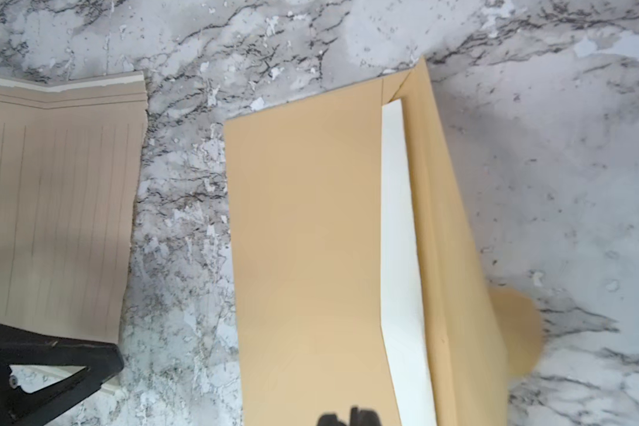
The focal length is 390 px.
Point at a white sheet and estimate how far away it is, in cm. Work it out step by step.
Pixel: (404, 263)
Endpoints: (382, 335), (425, 331)
Span in pixels = sqrt((425 - 382)^2 + (335 - 331)^2) = 43 px
True span: about 1.9 cm
Depth = focal length * true span / span in pixels = 390 * 1.9 / 43 = 17.2 cm
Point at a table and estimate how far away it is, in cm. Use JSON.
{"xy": [623, 172], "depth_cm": 15.4}
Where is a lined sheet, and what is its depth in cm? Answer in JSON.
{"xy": [3, 208], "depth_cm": 28.0}
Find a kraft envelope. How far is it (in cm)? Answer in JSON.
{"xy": [308, 263], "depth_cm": 19.6}
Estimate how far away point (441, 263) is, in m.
0.17
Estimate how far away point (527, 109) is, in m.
0.17
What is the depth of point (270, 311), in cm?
20.2
